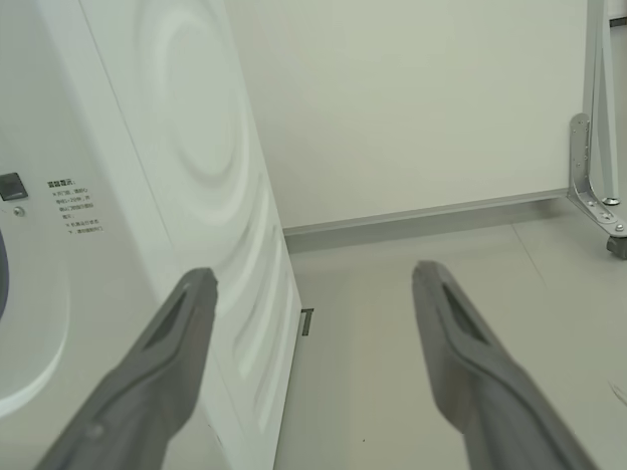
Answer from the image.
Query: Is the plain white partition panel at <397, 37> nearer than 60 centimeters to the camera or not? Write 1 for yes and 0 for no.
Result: 0
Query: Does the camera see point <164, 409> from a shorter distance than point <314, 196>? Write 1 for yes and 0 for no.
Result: 1
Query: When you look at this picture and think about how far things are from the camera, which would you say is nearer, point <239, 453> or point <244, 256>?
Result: point <239, 453>
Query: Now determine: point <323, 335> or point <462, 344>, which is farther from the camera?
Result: point <323, 335>
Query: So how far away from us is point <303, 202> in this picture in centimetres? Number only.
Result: 102.5
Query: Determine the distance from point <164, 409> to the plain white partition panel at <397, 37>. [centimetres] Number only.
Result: 87.9
